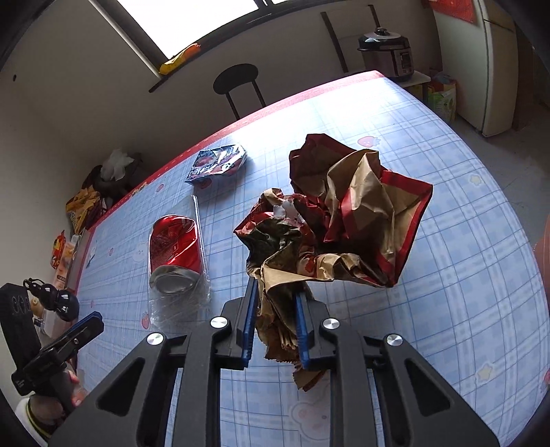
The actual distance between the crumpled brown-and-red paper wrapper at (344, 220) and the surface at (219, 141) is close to 39 cm.
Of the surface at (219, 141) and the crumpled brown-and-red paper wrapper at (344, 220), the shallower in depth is the crumpled brown-and-red paper wrapper at (344, 220).
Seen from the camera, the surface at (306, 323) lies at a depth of 8 cm.
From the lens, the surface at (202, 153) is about 36 cm away.
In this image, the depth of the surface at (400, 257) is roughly 10 cm.
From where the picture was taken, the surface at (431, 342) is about 11 cm away.
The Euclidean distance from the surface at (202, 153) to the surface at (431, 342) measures 43 cm.
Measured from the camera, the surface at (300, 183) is 15 cm away.
